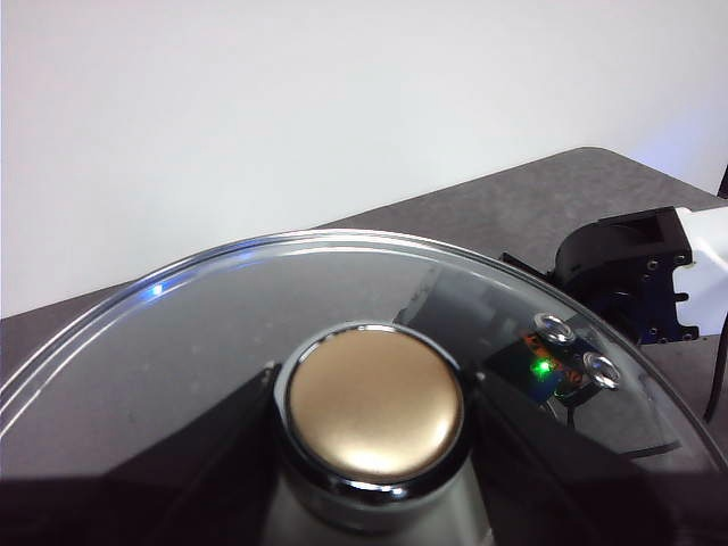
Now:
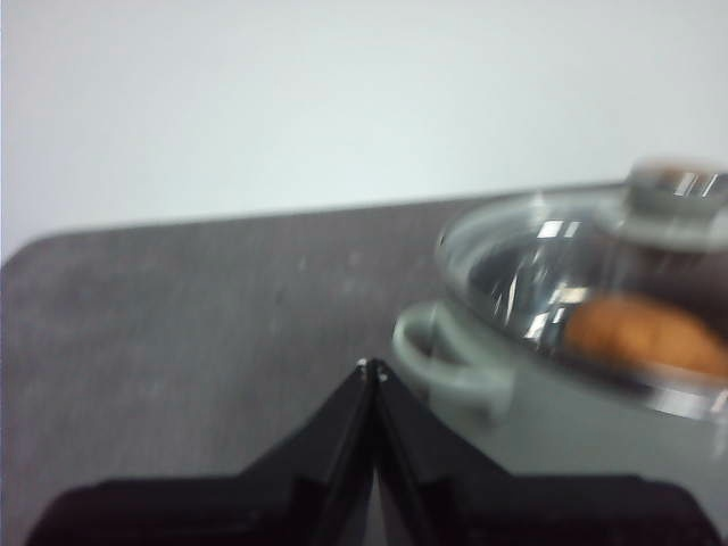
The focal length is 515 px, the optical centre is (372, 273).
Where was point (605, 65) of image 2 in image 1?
[390, 118]
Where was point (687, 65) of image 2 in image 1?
[456, 107]
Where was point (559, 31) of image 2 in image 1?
[346, 98]
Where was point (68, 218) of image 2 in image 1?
out of view
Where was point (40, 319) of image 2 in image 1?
out of view
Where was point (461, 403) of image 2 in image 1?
out of view
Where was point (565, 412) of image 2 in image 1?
out of view
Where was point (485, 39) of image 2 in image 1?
[281, 114]
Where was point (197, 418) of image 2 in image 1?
out of view
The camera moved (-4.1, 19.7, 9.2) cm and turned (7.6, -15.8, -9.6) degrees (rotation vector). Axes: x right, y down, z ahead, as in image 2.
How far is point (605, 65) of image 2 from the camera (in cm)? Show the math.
In image 1: (390, 118)
Lens distortion: small
Without the rotation = (390, 118) rotated by (-7.6, 15.8, 9.6) degrees = (555, 201)
Parallax in y = 201 - 65 = 136 px
Pixels from centre = 201 - 273 = -72 px
Depth = (focal length * move down - pixels from centre * move ahead) / parallax = (515 * 19.7 - (-72) * 9.2) / 136 = (10145.5 - (-662.4)) / 136 = 10807.9 / 136 = 79.5 cm
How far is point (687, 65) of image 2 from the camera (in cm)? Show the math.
In image 1: (456, 107)
Lens distortion: small
Without the rotation = (456, 107) rotated by (-7.6, 15.8, 9.6) degrees = (630, 197)
Parallax in y = 197 - 65 = 132 px
Pixels from centre = 197 - 273 = -76 px
Depth = (focal length * move down - pixels from centre * move ahead) / parallax = (515 * 19.7 - (-76) * 9.2) / 132 = (10145.5 - (-699.2)) / 132 = 10844.7 / 132 = 82.2 cm
